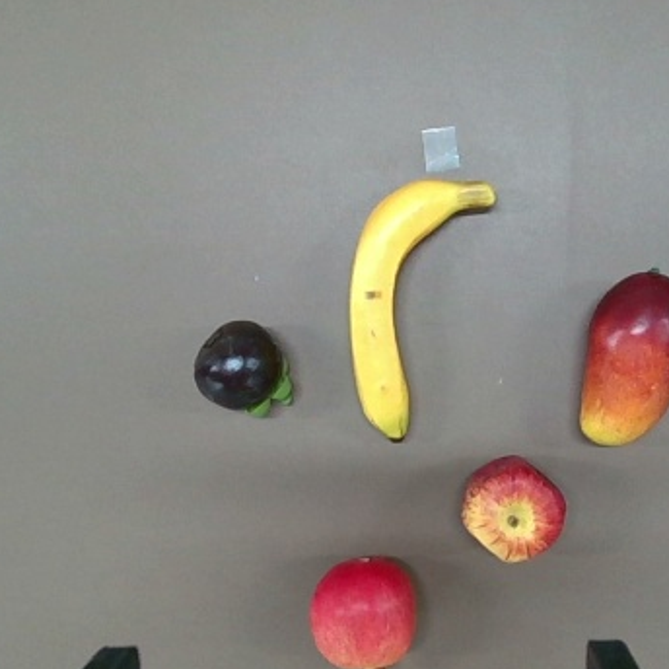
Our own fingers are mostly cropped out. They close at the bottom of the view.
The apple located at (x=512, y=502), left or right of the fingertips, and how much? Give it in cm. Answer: 7.4 centimeters to the right.
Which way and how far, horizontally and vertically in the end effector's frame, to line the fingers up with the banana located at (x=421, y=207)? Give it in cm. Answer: 1.3 centimeters to the right, then 14.6 centimeters up.
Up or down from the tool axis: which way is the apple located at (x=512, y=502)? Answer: Down.
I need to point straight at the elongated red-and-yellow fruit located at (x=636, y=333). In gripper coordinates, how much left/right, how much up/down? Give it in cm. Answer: 15.2 centimeters to the right, then 6.1 centimeters up.
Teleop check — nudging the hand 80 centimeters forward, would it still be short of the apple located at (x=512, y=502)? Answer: No.
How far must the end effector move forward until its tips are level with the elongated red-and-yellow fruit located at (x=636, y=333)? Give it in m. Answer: 0.329 meters.
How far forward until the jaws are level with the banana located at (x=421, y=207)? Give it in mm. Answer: 362 millimeters.
